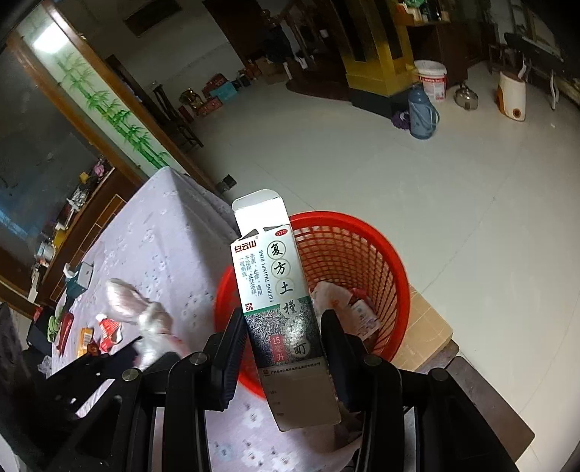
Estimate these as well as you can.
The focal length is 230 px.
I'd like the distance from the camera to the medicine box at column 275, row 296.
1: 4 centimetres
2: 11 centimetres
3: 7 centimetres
2

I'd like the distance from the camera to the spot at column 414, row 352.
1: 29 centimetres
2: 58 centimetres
1

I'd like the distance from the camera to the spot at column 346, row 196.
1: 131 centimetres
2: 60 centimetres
1

